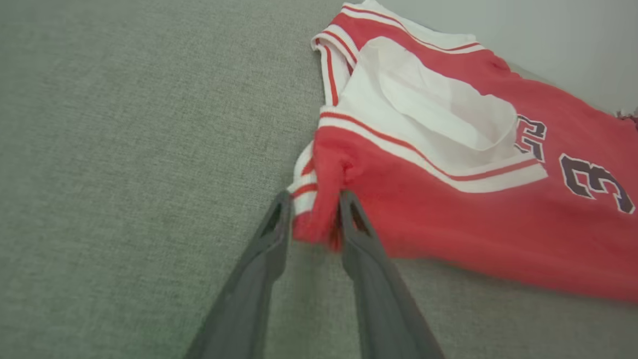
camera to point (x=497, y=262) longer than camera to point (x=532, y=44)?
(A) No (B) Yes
A
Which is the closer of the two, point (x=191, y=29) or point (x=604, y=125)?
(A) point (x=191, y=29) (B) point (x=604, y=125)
A
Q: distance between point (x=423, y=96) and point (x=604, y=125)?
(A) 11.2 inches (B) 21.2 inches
A
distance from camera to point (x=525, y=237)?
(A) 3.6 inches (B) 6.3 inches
B
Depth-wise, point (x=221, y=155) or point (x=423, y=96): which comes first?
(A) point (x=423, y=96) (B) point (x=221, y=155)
B
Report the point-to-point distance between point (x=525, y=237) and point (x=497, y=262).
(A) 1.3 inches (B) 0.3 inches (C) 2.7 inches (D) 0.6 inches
A
